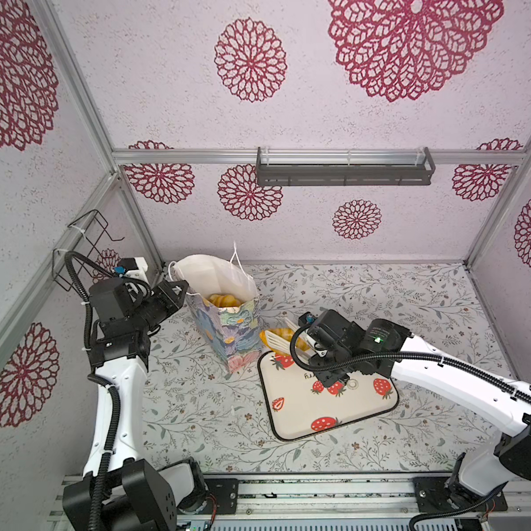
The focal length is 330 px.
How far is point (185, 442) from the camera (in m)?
0.84
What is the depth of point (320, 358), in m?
0.66
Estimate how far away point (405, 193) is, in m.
1.07
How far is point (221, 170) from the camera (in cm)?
99.7
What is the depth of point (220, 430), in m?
0.86
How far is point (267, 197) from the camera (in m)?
1.08
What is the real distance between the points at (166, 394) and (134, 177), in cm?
66.0
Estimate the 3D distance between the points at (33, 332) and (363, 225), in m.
0.98
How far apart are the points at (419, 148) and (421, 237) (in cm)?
36.3
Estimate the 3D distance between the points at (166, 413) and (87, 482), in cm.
51.9
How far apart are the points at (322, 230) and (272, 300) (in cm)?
30.7
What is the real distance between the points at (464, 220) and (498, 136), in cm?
29.1
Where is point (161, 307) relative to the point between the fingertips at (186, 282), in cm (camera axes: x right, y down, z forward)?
-1.5, 5.3, -9.8
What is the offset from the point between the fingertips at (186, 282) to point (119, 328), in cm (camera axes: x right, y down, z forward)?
-4.9, 8.5, -19.2
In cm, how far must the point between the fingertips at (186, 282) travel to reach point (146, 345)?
22.3
